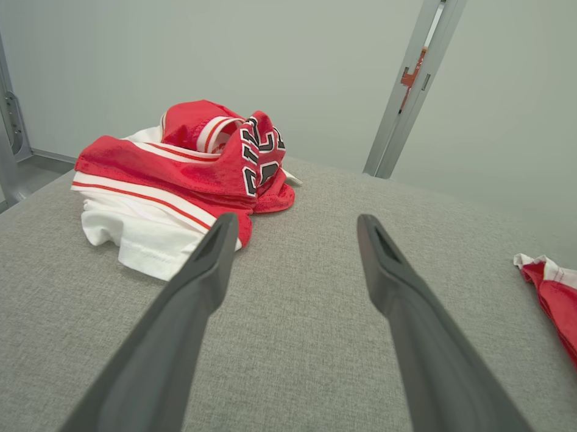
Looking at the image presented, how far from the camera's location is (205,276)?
0.258 ft

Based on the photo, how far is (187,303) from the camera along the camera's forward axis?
0.072m

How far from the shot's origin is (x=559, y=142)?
66.8 cm

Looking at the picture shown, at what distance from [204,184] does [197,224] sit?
0.036 metres

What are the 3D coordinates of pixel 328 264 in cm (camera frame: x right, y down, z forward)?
(3.6, 4.4, 26.7)

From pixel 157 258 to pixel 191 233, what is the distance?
30 mm

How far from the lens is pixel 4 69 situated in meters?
0.728

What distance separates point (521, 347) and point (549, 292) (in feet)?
0.223

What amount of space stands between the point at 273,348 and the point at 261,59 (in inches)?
25.10

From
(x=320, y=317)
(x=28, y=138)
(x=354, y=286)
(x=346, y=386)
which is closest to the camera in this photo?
(x=346, y=386)

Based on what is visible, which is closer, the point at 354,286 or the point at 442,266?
the point at 354,286

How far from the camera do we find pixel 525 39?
57.1 cm

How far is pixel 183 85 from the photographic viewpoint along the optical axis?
2.319 feet

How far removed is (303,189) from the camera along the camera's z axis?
370 millimetres

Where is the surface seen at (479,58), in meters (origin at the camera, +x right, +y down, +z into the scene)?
(0.400, -0.331, 0.602)

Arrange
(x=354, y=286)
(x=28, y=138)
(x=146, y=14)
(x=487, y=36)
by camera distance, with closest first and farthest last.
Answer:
(x=354, y=286) → (x=487, y=36) → (x=146, y=14) → (x=28, y=138)

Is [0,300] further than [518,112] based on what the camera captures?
No

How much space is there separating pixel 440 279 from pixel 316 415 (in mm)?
173

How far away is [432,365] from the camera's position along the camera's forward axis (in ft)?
0.199

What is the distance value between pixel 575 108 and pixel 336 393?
32.45 inches

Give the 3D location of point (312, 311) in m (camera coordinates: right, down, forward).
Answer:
(0.018, 0.072, 0.227)

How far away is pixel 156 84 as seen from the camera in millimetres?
713
